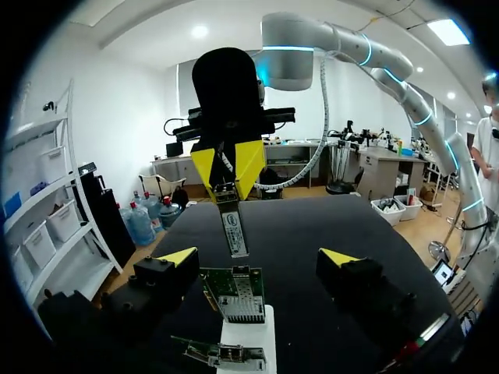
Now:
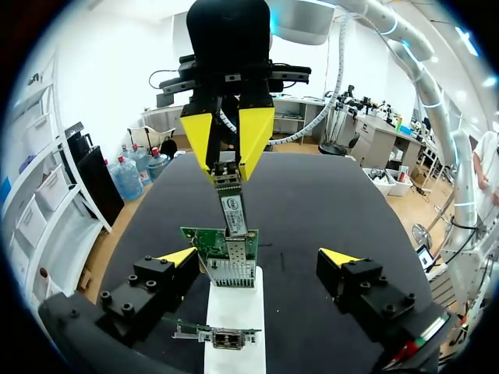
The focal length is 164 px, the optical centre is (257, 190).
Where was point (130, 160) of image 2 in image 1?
[142, 207]
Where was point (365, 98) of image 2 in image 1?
[364, 131]
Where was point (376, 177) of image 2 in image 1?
[386, 206]
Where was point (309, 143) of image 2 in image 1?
[316, 186]
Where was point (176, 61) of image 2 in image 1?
[183, 111]
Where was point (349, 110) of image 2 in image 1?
[351, 145]
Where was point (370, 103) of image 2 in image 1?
[370, 134]
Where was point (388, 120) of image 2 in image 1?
[389, 146]
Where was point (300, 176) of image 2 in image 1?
[307, 218]
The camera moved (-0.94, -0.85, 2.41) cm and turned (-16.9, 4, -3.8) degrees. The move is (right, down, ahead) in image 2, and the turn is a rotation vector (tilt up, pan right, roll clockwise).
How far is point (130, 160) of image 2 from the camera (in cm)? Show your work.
In image 1: (142, 207)
Lens distortion: too large to triangulate
Depth ≈ 133.4 cm
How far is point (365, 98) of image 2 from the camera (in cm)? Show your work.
In image 1: (364, 131)
Lens distortion: too large to triangulate
Depth ≈ 143.7 cm
